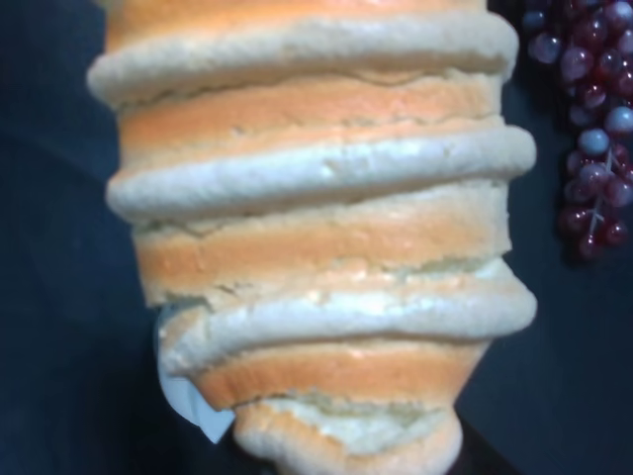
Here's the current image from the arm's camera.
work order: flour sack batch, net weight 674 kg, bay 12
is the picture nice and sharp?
no, it's rather soft and a bit blurry.
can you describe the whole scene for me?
a big golden-brown loaf with pale raised bands across it fills most of the view. a bunch of shiny reddish-purple grapes sits at the upper right, and a bit of something white pokes out by the lower left of the loaf. the background is very dark.
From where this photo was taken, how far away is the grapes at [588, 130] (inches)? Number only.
15.8
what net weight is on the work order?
674 kg
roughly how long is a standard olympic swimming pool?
an olympic pool is 50 metres long.
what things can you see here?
bread, grapes, a bit of white material
